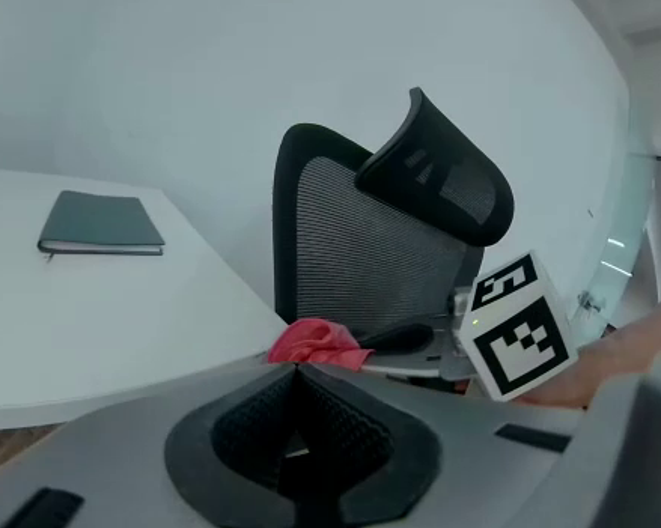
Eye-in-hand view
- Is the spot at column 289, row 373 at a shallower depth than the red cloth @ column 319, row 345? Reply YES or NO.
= YES
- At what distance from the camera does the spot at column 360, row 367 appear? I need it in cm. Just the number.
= 20.1
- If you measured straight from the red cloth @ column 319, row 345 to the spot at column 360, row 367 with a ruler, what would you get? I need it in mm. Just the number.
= 43
